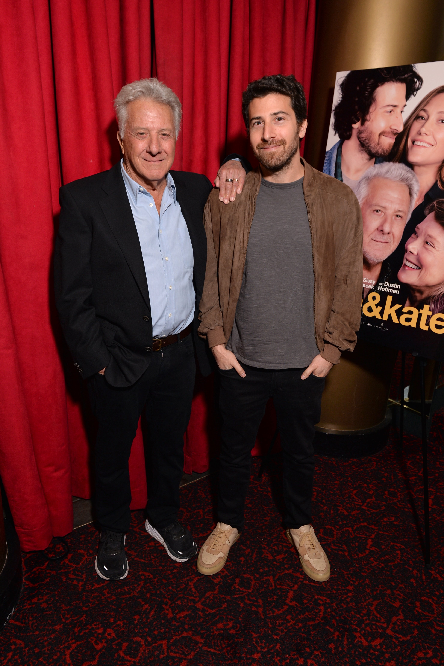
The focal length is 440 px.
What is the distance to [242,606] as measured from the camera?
173 cm

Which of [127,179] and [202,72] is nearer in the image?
[127,179]

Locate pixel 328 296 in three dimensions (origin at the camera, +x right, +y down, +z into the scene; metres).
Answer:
(0.41, -0.14, 1.71)

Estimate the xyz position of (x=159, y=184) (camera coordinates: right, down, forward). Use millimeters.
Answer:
(-231, -547, 1640)

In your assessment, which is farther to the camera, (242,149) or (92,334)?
(242,149)

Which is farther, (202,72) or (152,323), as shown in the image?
(202,72)

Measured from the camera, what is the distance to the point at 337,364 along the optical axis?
104 inches

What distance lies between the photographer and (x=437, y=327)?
6.05 ft

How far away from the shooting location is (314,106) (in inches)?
96.2

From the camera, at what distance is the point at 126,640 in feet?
5.24

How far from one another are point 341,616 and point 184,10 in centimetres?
257

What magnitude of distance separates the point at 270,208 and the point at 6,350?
1.14m

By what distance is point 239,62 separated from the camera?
2.18 meters

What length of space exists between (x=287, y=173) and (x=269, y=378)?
0.79m

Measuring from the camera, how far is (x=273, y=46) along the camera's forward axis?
2.27 metres

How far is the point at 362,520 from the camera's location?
2209 millimetres

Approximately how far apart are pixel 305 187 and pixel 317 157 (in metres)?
0.96

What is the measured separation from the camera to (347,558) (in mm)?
1975

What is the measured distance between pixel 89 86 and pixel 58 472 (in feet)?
5.36

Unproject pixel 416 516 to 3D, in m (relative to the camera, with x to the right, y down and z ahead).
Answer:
(0.98, 0.93, 2.24)

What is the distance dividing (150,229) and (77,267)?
0.30 metres

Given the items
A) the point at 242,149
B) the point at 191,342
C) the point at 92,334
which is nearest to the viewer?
the point at 92,334

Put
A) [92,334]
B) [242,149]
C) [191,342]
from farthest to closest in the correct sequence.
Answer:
[242,149] → [191,342] → [92,334]
